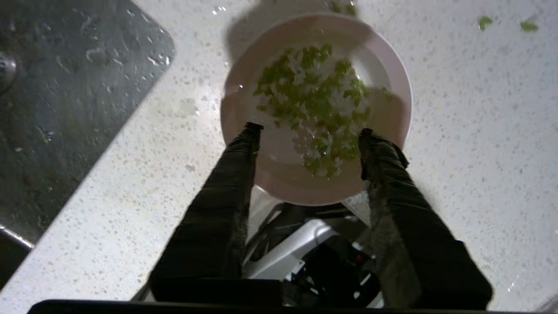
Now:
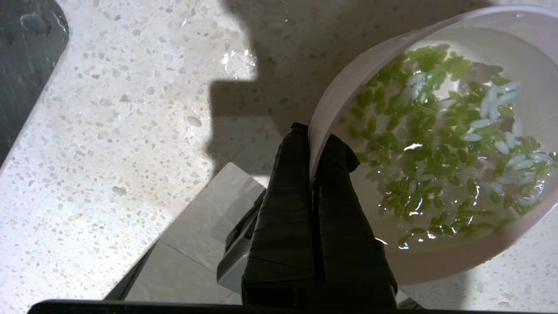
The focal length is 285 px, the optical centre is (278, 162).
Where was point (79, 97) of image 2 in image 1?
[172, 97]
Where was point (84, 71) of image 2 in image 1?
[179, 79]
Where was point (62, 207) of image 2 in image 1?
[145, 182]
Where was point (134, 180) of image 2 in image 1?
[203, 159]
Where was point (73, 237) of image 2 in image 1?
[148, 208]
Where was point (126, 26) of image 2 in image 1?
[212, 49]
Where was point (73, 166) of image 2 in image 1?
[159, 149]
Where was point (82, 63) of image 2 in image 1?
[178, 74]
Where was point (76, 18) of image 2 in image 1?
[180, 44]
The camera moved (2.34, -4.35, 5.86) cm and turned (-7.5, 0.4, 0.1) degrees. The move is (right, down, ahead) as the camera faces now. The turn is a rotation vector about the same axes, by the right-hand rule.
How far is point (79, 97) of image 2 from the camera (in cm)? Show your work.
Same point in image 1: (172, 97)
Lens distortion: small
With the camera's turn undone = (172, 97) rotated by (7.5, -0.4, -0.1) degrees = (165, 56)
Parallax in x = 165 − 79 = 86 px
Pixels from centre = 165 − 278 = -113 px
Depth = (focal length × move right − pixels from centre × move ahead) / parallax = (285 × 2.34 − (-113) × 5.86) / 86 = (666.9 − (-662.18)) / 86 = 1329.08 / 86 = 15.5 cm
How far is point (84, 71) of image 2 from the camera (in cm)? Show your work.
Same point in image 1: (179, 79)
Lens distortion: small
With the camera's turn undone = (179, 79) rotated by (7.5, -0.4, -0.1) degrees = (172, 37)
Parallax in x = 172 − 84 = 88 px
Pixels from centre = 172 − 278 = -106 px
Depth = (focal length × move right − pixels from centre × move ahead) / parallax = (285 × 2.34 − (-106) × 5.86) / 88 = (666.9 − (-621.16)) / 88 = 1288.06 / 88 = 14.6 cm
